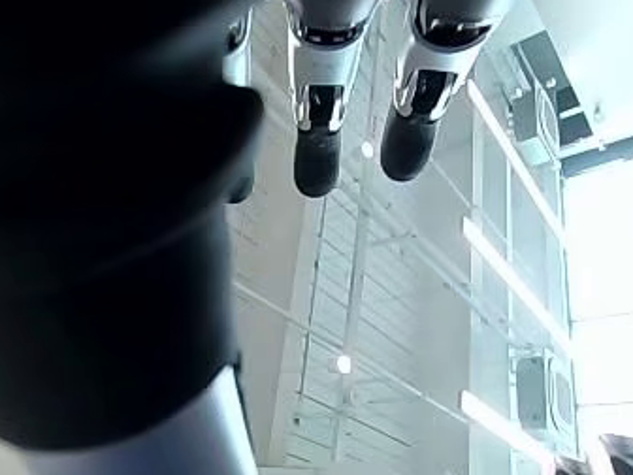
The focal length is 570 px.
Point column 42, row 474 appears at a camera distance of 2.2 inches.
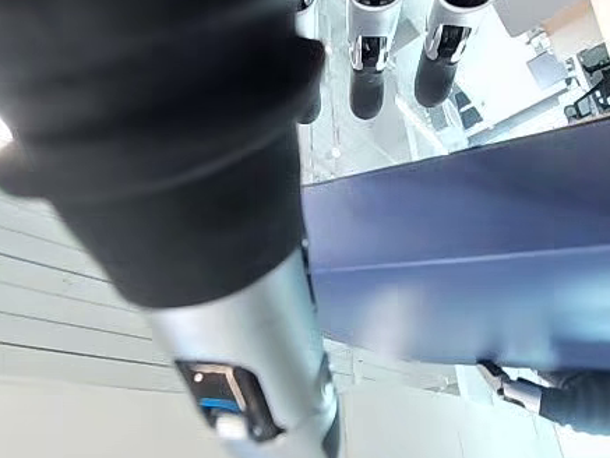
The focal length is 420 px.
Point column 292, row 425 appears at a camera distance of 2.8 inches.
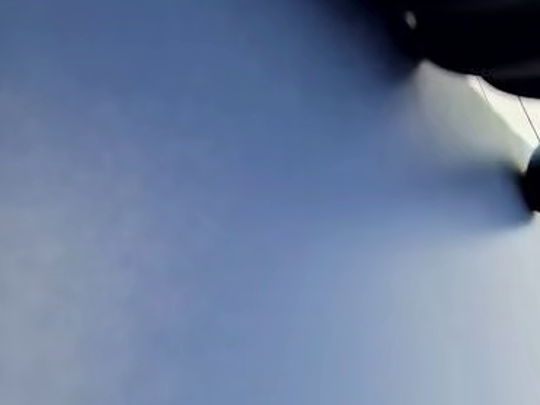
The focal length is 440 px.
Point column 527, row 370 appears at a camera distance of 3.8 inches.
